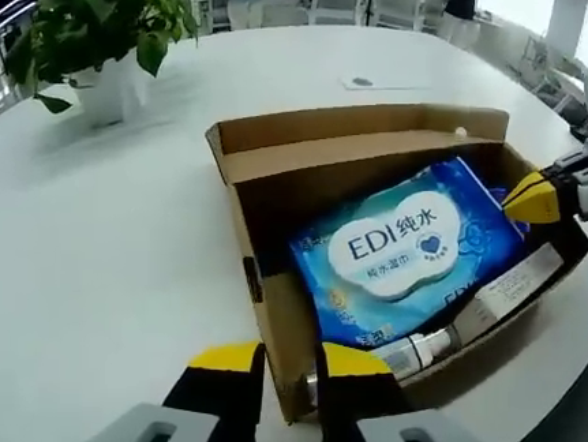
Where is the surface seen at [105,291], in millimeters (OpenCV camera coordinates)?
(-184, 70, 232)

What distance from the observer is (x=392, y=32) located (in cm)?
89.8

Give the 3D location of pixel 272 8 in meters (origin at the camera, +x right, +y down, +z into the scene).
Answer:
(-0.210, -2.059, 2.236)

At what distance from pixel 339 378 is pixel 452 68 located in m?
0.88

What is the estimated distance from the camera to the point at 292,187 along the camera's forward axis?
21.2cm

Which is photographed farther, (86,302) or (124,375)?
(86,302)

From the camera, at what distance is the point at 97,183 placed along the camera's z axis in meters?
0.33

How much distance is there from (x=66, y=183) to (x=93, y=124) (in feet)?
0.56

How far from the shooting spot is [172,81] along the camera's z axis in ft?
1.78

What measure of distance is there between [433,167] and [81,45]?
1.563ft

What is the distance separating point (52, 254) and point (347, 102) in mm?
498

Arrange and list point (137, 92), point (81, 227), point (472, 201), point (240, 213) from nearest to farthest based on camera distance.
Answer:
point (240, 213) < point (472, 201) < point (81, 227) < point (137, 92)

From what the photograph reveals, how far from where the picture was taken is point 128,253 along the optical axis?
0.860 ft

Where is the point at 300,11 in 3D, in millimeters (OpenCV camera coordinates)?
(72, -2062, 2290)

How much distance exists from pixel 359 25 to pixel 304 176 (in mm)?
2657

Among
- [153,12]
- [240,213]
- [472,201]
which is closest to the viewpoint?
[240,213]

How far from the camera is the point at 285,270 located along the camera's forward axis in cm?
24.9

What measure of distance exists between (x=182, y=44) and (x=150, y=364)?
0.94m

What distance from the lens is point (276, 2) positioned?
2.21m

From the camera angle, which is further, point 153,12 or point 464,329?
point 153,12

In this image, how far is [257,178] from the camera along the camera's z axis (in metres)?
0.20

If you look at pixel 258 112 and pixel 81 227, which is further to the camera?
pixel 258 112

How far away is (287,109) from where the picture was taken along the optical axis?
0.44m
